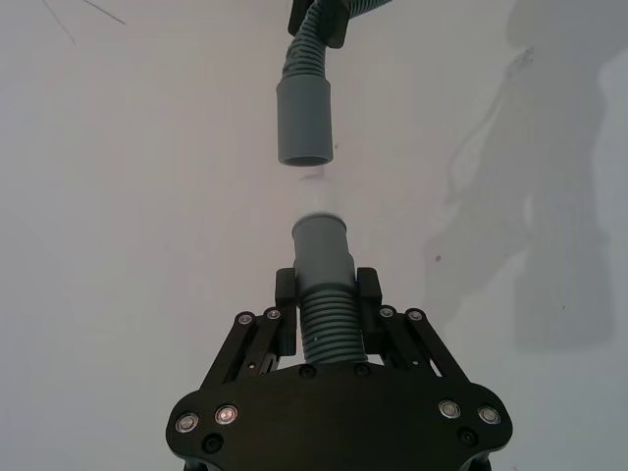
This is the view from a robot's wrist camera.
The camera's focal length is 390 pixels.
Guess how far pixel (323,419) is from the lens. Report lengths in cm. 10.9
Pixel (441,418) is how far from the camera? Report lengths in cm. 10.5
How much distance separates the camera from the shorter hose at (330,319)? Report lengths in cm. 15.5
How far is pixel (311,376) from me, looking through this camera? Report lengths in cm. 12.5
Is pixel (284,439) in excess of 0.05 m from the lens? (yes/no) Yes
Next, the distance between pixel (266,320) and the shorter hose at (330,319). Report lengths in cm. 2.5
